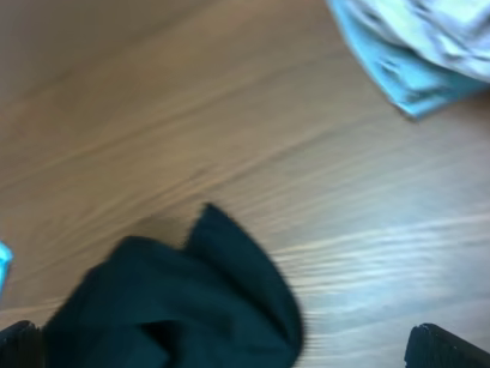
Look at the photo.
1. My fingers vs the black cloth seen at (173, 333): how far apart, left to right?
6.0 centimeters to the left
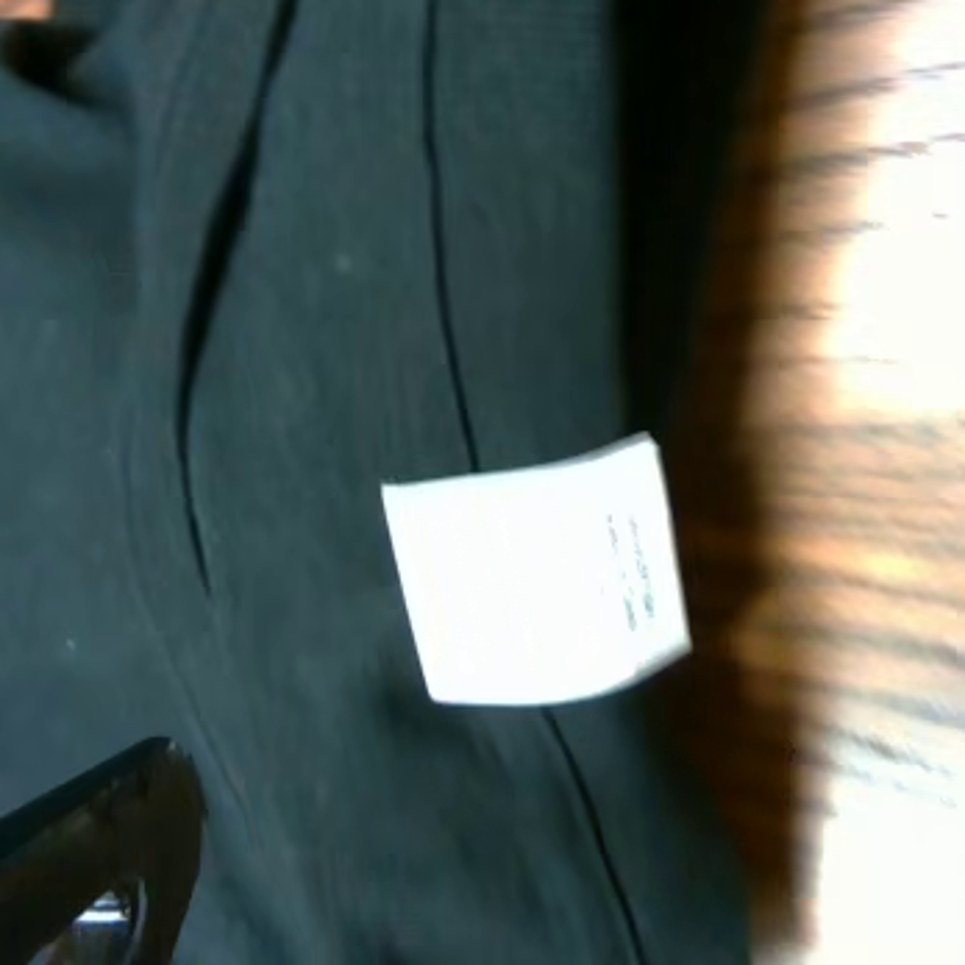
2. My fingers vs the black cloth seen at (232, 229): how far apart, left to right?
4.9 centimeters to the left
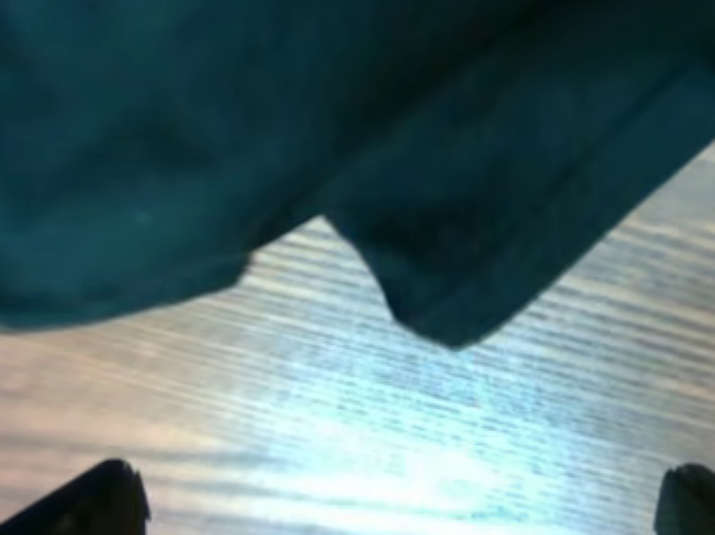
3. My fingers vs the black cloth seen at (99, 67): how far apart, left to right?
8.6 centimeters to the left
